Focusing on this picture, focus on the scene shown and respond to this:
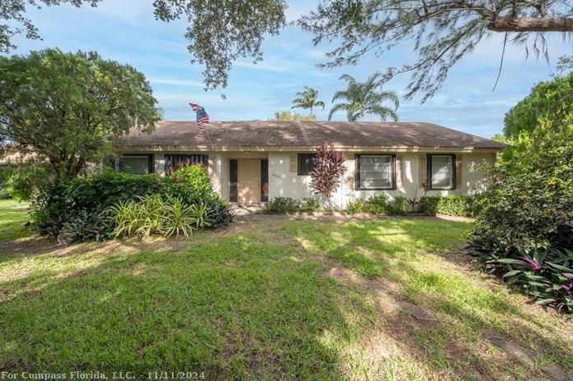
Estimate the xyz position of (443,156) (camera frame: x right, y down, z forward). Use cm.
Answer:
(701, -155, 1126)

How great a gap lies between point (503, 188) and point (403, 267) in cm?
212

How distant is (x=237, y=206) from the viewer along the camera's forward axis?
1186 cm

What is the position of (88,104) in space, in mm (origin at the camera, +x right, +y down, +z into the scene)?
(-5323, -2337, 6558)

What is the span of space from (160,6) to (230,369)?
462cm

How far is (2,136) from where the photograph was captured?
21.2 ft

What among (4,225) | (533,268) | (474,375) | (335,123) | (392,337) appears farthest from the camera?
(335,123)

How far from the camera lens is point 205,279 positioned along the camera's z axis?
151 inches

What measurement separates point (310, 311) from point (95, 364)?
207cm

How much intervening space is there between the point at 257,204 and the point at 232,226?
4.71 meters

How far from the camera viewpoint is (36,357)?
229 centimetres

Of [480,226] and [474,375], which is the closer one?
[474,375]

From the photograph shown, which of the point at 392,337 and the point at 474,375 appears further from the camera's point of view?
the point at 392,337

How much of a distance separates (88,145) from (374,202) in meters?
10.2

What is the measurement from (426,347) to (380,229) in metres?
5.20

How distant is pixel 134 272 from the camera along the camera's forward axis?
4.15 m

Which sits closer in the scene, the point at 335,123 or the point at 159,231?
the point at 159,231

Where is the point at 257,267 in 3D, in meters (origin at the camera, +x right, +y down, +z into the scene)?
(-0.50, 1.30, 4.32)

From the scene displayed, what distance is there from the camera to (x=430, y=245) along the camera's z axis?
5878 mm

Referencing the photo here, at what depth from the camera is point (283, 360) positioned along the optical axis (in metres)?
2.29

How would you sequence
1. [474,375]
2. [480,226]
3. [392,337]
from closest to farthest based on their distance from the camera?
[474,375] → [392,337] → [480,226]

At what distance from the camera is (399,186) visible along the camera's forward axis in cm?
1112

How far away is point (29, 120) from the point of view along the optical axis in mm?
6344
